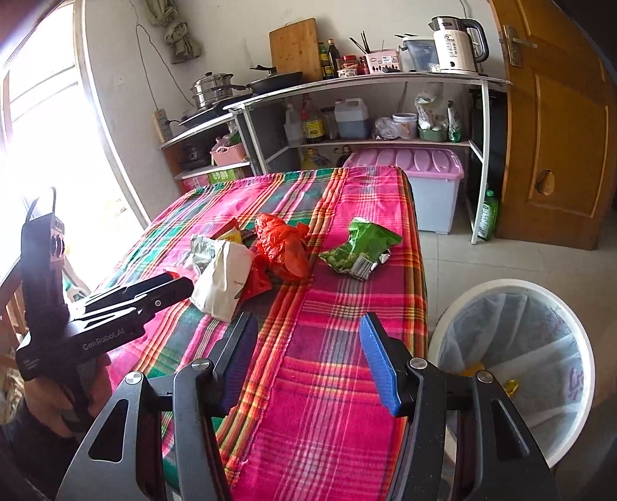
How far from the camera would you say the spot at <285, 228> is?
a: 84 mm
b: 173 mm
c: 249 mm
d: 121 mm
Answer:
c
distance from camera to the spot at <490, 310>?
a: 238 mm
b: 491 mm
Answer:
a
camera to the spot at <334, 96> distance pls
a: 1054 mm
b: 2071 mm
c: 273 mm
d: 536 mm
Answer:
a
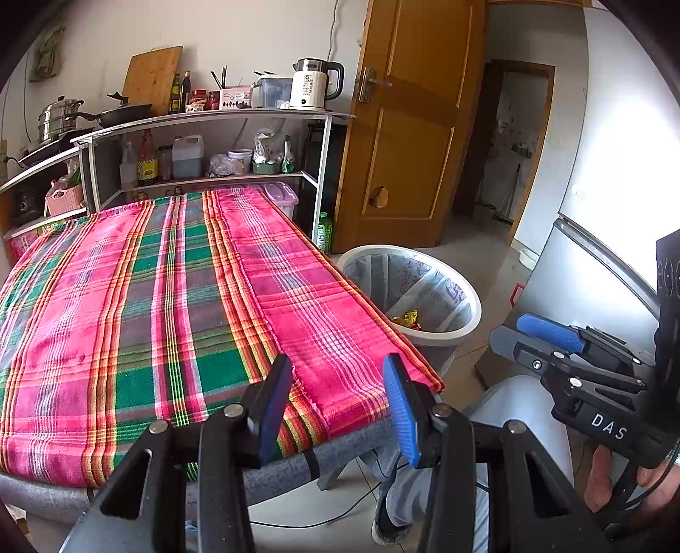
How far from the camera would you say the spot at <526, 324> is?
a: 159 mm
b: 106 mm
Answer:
a
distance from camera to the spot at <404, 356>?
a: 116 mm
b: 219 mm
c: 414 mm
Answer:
b
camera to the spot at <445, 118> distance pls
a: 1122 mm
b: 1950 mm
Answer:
a
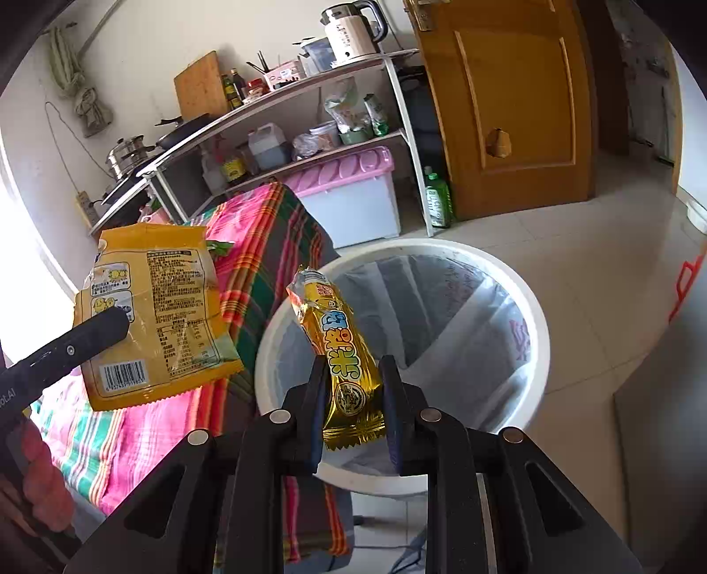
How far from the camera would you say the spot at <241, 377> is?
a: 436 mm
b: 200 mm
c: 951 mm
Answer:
b
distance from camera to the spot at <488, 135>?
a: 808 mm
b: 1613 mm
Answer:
a
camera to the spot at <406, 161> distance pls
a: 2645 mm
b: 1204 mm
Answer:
b
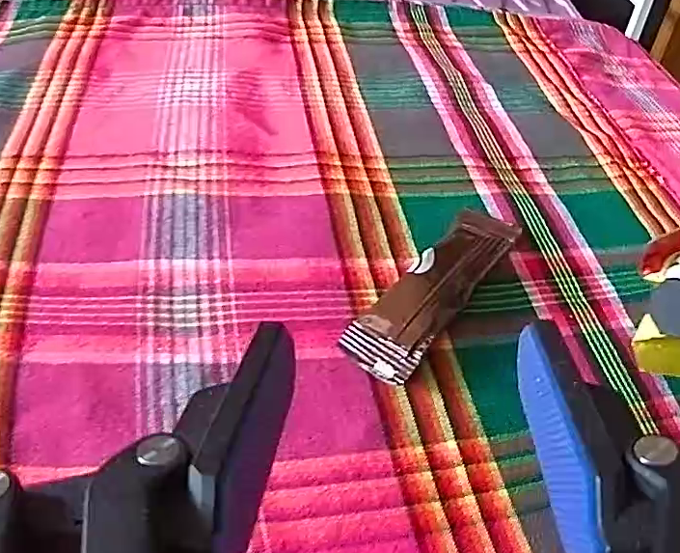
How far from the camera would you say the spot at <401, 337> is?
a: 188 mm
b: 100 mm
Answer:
a
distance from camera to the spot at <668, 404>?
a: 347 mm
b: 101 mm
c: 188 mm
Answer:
c
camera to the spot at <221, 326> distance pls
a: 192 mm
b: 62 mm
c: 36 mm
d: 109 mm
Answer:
a
